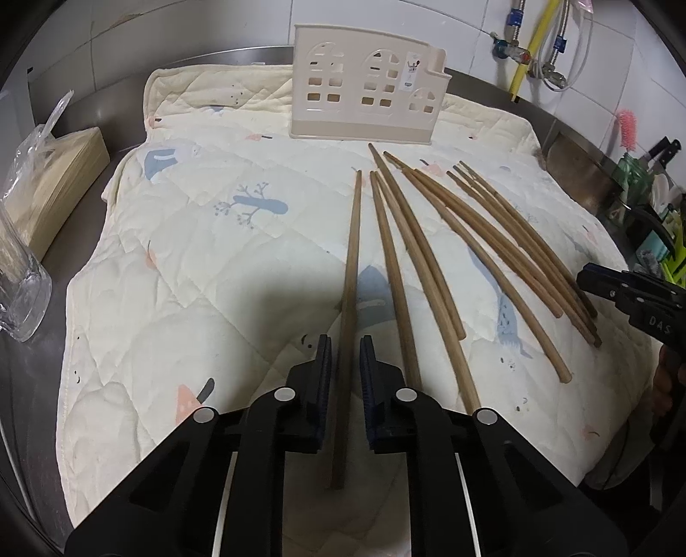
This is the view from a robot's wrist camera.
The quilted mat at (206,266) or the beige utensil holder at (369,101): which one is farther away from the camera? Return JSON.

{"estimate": "beige utensil holder"}

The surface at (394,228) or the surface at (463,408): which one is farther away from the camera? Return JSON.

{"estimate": "surface at (394,228)"}

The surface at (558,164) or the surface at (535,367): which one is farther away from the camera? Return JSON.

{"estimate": "surface at (558,164)"}

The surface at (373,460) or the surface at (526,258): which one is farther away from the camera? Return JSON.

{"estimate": "surface at (526,258)"}

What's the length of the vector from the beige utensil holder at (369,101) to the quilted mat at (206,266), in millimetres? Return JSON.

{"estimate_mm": 248}

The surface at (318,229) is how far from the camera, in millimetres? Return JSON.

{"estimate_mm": 182}

